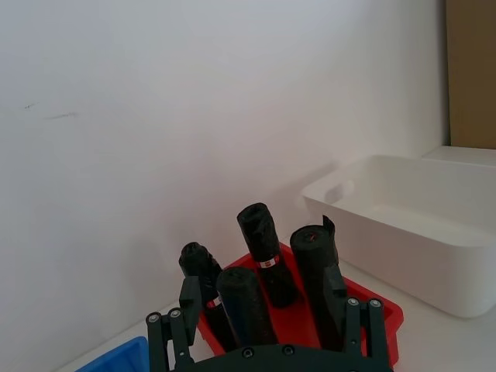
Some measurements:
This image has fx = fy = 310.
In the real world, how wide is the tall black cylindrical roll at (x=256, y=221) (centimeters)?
Around 3.6 cm across.
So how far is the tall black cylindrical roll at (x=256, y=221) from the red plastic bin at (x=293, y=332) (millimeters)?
I get 161 mm.
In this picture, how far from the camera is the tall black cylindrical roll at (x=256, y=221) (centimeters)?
Roughly 38.9 cm.
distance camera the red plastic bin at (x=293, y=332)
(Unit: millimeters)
406 mm.
